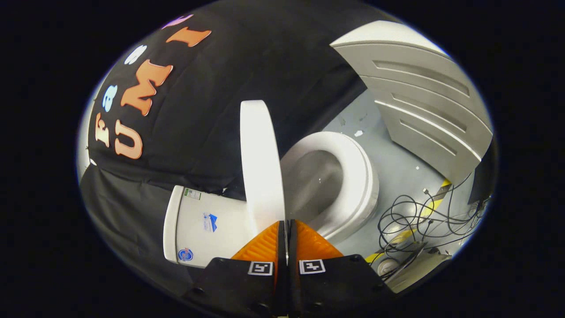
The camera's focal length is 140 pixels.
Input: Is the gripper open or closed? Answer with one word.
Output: Closed
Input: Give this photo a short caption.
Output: Robot gripper above a white toilet
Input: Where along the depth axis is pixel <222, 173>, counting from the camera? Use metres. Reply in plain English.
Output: From the viewpoint of this photo, pixel <222, 173> is 1.100 metres away.
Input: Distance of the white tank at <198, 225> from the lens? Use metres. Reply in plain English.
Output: The photo places the white tank at <198, 225> at a depth of 0.386 metres.
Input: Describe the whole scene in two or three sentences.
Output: A wide-angle view looks past a gripper with orange fingers and black-and-white square markers toward a white toilet with its seat bowl exposed. Black cloth hangs behind it, decorated with colorful cut-out letters. To the right are a pale grey panel with long grooves and a tangle of black cables on the grey floor.
